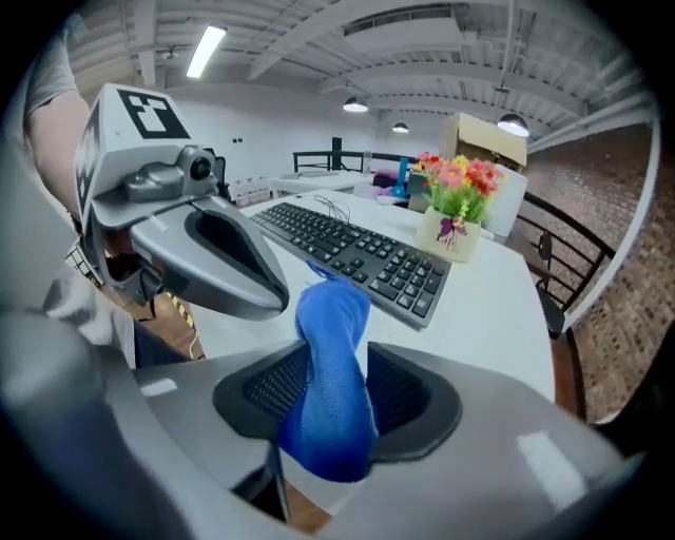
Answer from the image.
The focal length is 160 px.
Input: camera distance: the point at (332, 368) less than the keyboard at (352, 248)?
Output: Yes
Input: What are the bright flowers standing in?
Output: They are in a cream-colored pot on the white desk.
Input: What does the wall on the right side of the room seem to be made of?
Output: It seems to be made of brick.
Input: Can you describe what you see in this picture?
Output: I see a gripper holding a soft blue item over a white desk with a black keyboard and a pot of colorful flowers, in a room with white ceiling beams and a brick wall.
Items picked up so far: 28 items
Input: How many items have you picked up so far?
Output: 28 items
